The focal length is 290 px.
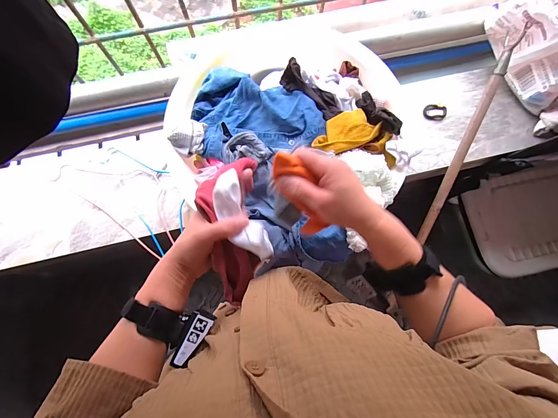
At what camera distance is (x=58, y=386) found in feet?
1.007

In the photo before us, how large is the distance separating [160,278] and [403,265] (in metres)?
0.292

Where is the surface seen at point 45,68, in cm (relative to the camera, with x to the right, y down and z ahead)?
(-16.6, -10.0, 20.9)

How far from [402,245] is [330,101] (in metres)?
0.354

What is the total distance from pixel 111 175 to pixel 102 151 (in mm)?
102

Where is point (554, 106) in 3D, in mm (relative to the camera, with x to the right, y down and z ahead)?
(670, -249, 715)

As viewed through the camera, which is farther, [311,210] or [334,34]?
[334,34]

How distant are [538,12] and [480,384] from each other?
2.577 feet

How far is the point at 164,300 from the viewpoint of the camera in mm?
358

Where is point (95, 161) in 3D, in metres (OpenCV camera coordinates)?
(-0.442, -0.116, 0.709)

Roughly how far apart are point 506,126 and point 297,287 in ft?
2.407

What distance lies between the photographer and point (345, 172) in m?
0.333

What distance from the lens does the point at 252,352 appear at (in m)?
0.243

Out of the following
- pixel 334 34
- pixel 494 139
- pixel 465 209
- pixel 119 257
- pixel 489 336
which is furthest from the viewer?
pixel 119 257

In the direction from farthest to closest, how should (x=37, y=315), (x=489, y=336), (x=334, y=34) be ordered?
(x=37, y=315) → (x=334, y=34) → (x=489, y=336)

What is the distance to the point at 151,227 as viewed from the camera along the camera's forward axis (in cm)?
68.0

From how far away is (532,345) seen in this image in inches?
12.29

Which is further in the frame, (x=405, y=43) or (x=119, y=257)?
(x=119, y=257)

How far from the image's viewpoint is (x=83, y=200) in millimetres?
682

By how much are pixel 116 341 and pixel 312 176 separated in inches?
11.59

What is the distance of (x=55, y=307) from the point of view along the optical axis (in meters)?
1.321

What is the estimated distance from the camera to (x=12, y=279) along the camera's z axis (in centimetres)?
115.0

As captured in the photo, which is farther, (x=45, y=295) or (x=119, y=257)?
(x=119, y=257)
